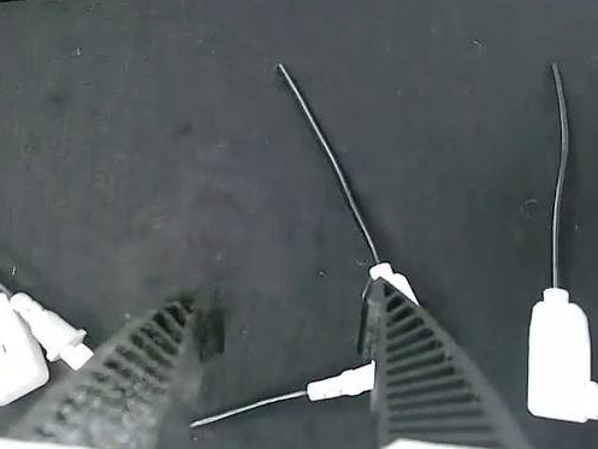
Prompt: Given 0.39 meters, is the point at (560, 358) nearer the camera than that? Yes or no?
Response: yes

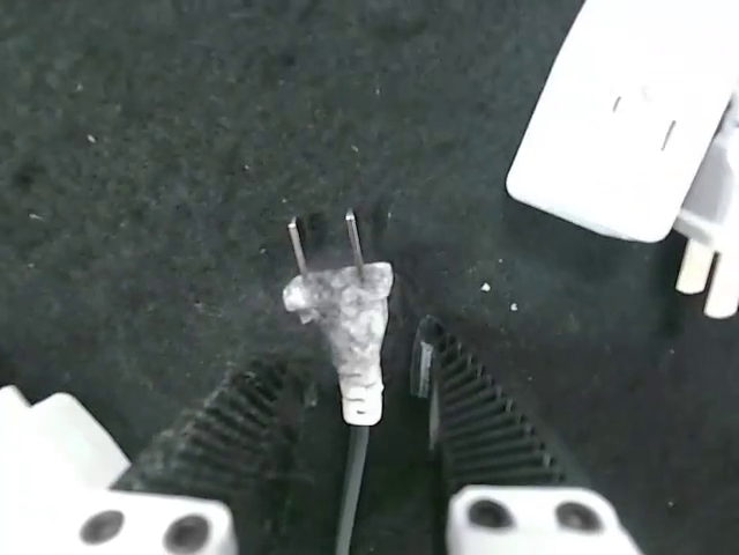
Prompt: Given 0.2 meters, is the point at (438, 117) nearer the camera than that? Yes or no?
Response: yes

